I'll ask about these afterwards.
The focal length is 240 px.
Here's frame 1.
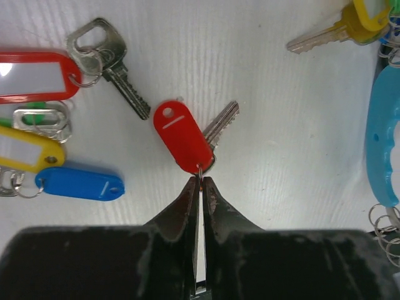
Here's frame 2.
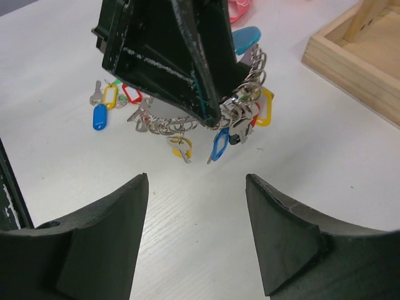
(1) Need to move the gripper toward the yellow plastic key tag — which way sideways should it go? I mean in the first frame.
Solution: left
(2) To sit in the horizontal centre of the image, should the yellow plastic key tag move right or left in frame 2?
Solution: right
